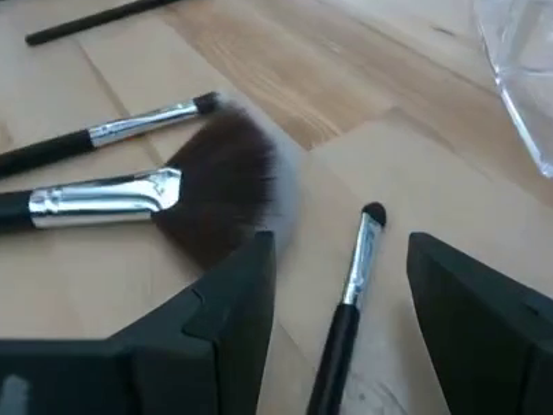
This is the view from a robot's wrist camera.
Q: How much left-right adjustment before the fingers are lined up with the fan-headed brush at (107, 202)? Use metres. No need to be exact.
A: Looks like 0.07 metres to the left.
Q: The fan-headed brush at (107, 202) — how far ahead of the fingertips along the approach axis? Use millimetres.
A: Still 27 millimetres.
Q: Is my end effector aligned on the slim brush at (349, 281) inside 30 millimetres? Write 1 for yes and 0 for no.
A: 1
